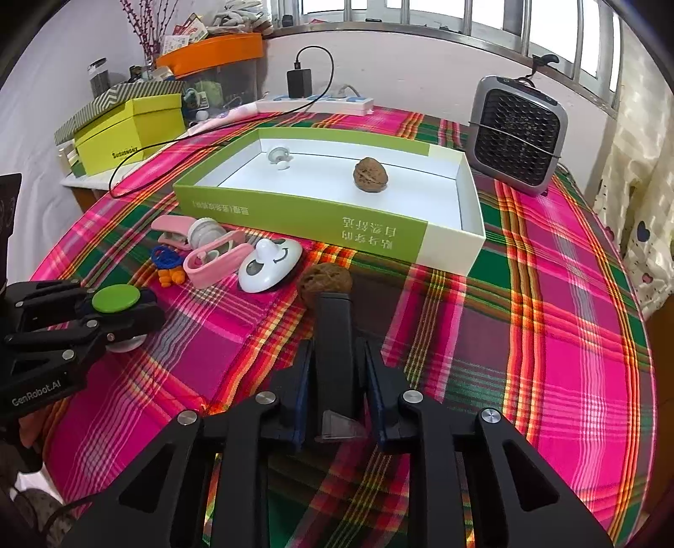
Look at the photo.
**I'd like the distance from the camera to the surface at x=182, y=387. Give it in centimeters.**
11.2

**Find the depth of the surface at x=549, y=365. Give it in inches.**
4.5

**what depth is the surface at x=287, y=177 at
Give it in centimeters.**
23.9

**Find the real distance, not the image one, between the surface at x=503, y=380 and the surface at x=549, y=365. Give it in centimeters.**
4.2

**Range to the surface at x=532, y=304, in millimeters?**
143

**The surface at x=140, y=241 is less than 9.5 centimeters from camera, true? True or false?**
False

